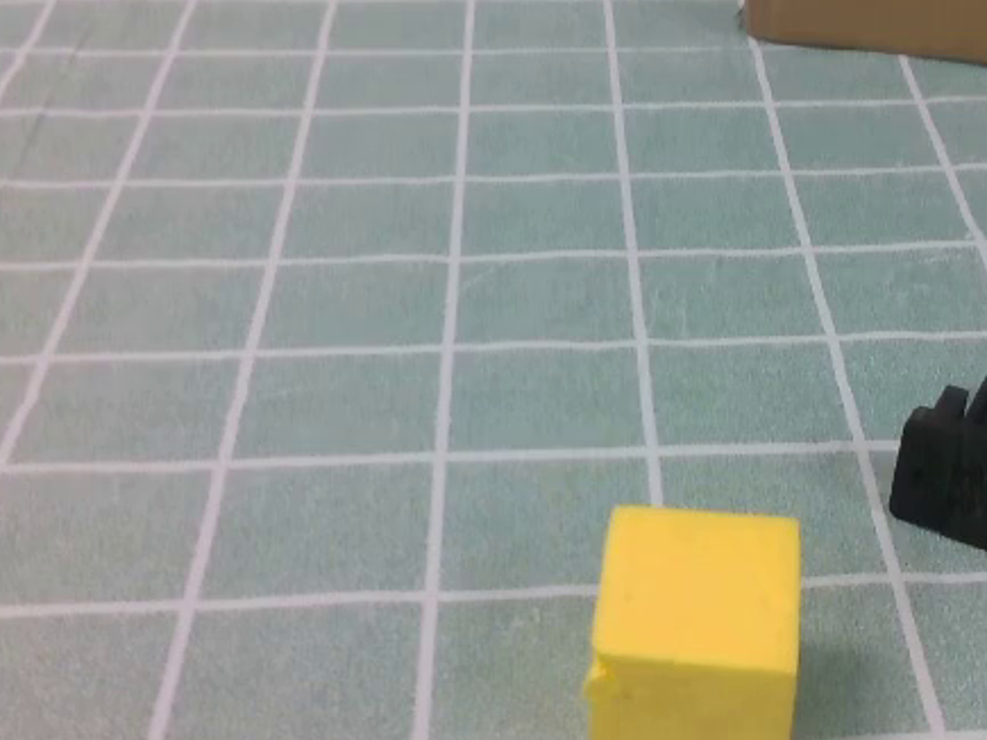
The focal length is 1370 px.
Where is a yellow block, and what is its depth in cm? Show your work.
Location: (693, 673)
Endpoints: (594, 633), (797, 655)
Size in the image = √((797 − 594)² + (655 − 633)²) = 204 px
Actual size ≈ 3.4 cm
Distance from the camera = focal length × actual size ÷ size in the image = 1370 × 3.4 ÷ 204 = 22.8 cm
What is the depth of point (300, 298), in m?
0.359
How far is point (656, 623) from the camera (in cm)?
23.3
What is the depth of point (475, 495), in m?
0.305
